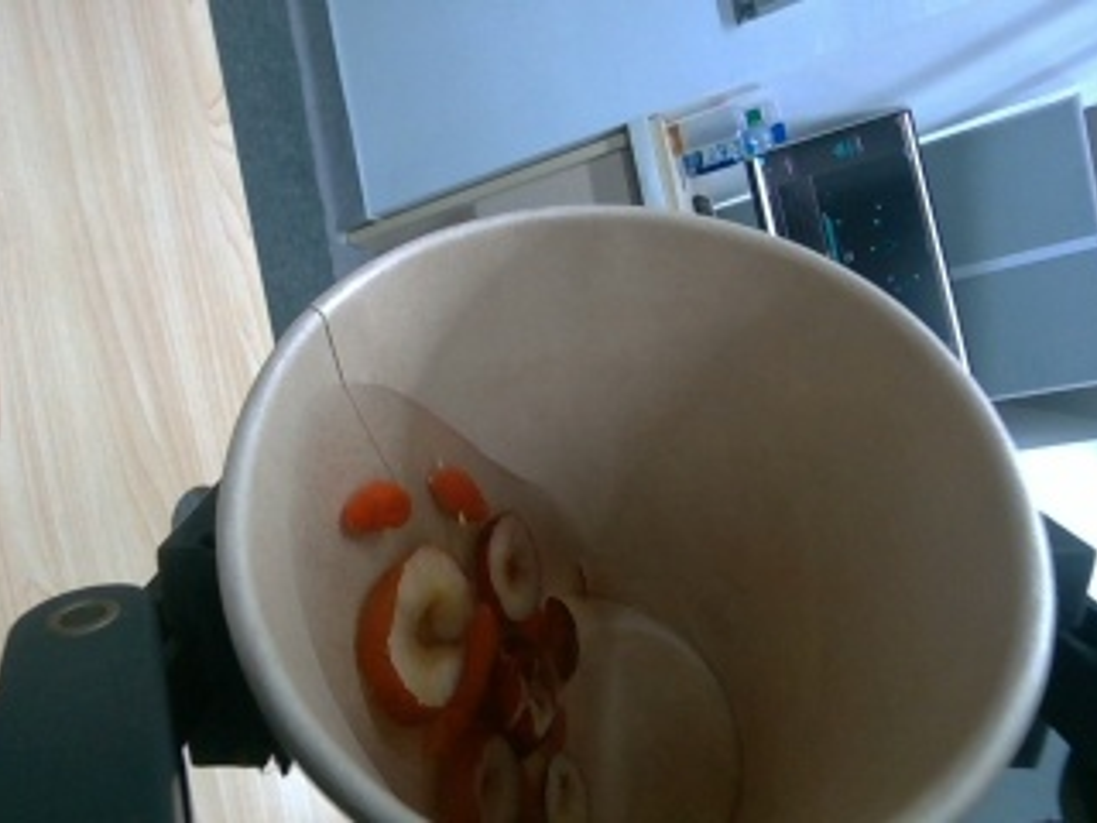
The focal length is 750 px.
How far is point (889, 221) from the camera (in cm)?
165.4
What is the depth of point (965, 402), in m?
0.079
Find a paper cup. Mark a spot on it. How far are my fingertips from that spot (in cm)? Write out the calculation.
Where the fingertips would meet: pixel (581, 468), depth: about 11.2 cm
Paper cup: pixel (639, 516), depth: about 13.4 cm
Ahead = object depth - fingertip depth = 13.4 - 11.2 = 2.2 cm
Right of the fingertips: about 1.2 cm
Down from the fingertips: about 1.0 cm
Distance = sqrt(ahead^2 + right^2 + down^2) = sqrt(2.2^2 + 1.2^2 + 1.0^2) = 2.7 cm
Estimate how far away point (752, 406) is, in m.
0.106
